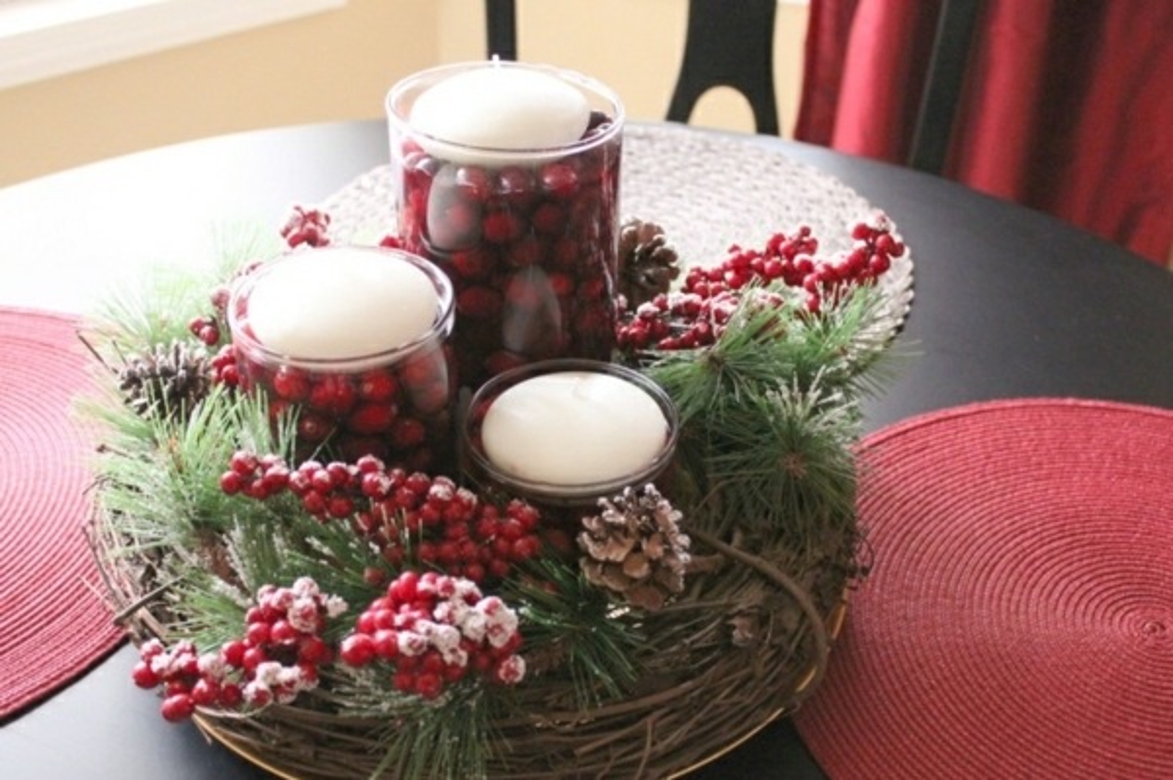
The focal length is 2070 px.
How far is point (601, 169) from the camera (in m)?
0.879
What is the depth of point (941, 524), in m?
0.970
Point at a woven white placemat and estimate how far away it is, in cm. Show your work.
Pixel: (691, 202)
Edges: (333, 196), (896, 231)
Size in pixels = sqrt((896 - 333)**2 + (231 - 196)**2) = 564 px
Real size ~ 35.5 cm
Distance from the camera = focal length * real size / size in pixels = 2070 * 35.5 / 564 = 130.3 cm
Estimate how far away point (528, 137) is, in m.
0.872
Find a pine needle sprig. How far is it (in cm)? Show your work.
Pixel: (575, 634)
Edges: (528, 565), (622, 694)
Size in pixels = sqrt((622 - 528)**2 + (694 - 565)**2) = 160 px
Real size ~ 6.1 cm
Distance from the camera = focal length * real size / size in pixels = 2070 * 6.1 / 160 = 78.9 cm
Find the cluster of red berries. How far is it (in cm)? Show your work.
Pixel: (401, 511)
Edges: (229, 464), (538, 550)
Size in pixels = sqrt((538 - 229)**2 + (550 - 464)**2) = 321 px
Real size ~ 12.4 cm
Distance from the camera = focal length * real size / size in pixels = 2070 * 12.4 / 321 = 80.0 cm
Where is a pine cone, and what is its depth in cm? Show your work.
Pixel: (636, 548)
Edges: (616, 497), (657, 608)
Size in pixels = sqrt((657 - 616)**2 + (608 - 497)**2) = 118 px
Real size ~ 4.5 cm
Distance from the camera = focal length * real size / size in pixels = 2070 * 4.5 / 118 = 78.9 cm
